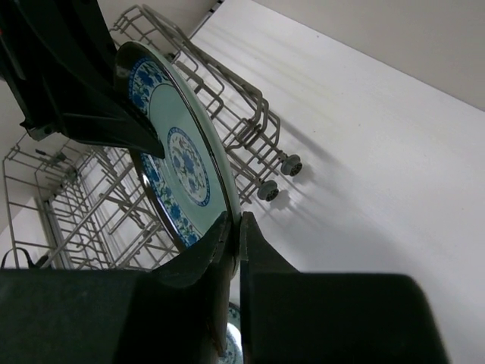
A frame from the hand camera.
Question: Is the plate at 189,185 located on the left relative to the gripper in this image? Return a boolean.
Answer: True

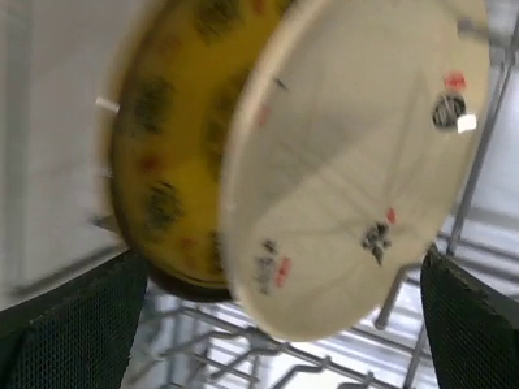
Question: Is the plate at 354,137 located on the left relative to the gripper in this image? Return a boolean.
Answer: False

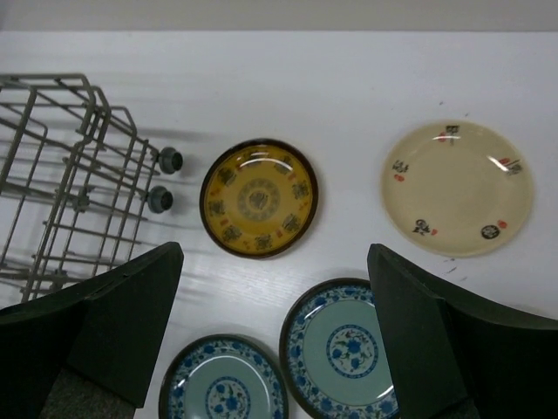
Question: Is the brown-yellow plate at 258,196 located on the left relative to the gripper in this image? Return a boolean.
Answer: True

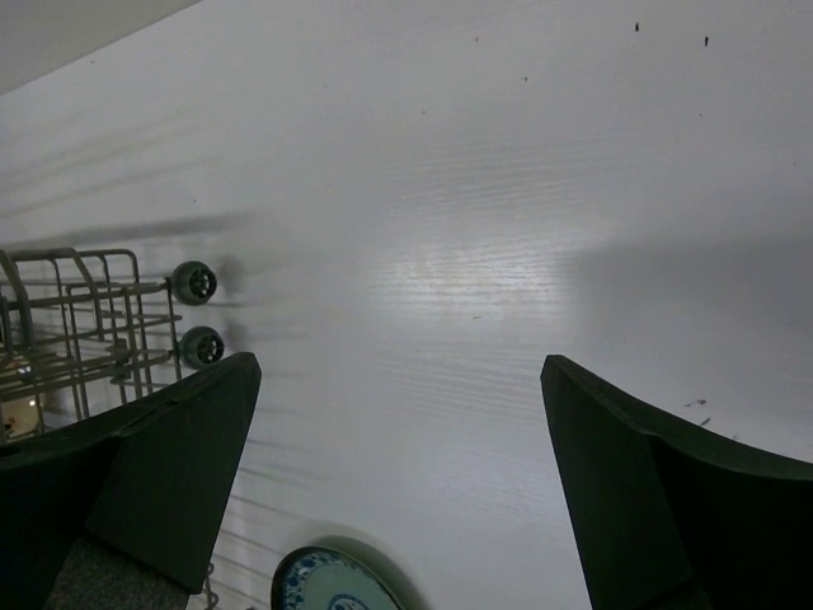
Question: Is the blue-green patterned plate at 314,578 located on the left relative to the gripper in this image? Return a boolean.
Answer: True

